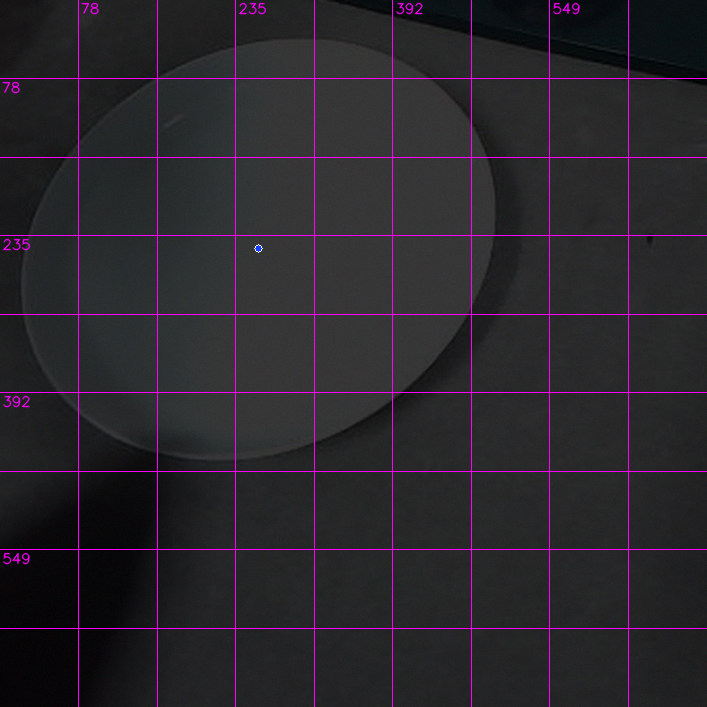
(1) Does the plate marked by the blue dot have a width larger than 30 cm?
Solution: No.
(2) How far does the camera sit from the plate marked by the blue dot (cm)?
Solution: The estimated depth of the plate marked by the blue dot from the camera is 37.6 cm.
